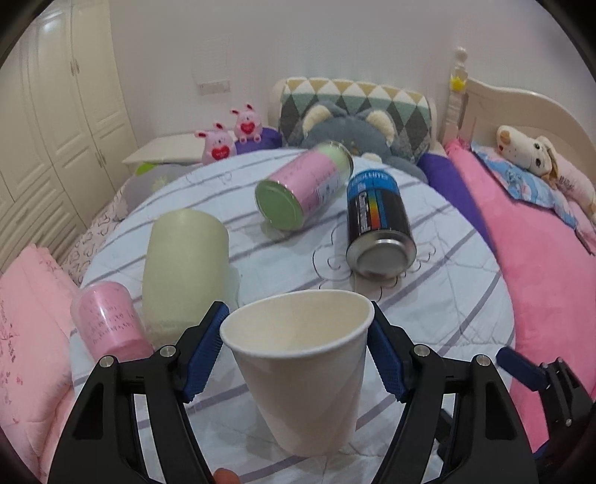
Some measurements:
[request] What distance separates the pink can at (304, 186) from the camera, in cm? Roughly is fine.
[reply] 23 centimetres.
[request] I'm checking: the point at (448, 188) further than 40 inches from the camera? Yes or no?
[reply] No.
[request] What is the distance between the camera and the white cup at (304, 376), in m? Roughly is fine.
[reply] 0.07 metres.
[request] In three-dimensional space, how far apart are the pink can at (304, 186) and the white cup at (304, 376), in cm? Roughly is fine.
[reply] 19 centimetres.
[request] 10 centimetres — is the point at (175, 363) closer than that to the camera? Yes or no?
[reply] Yes.
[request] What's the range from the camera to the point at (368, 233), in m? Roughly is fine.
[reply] 0.18 metres.
